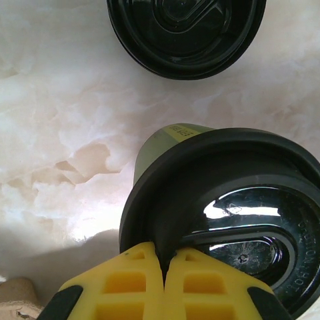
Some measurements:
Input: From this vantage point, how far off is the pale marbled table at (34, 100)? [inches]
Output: 7in
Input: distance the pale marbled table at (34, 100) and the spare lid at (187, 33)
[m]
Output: 0.11m
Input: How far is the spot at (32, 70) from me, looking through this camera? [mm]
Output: 171mm
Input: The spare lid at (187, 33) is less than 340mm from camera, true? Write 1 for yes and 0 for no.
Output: 1
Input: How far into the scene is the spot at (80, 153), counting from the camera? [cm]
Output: 19cm
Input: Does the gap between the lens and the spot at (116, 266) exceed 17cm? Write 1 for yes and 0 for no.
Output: 0
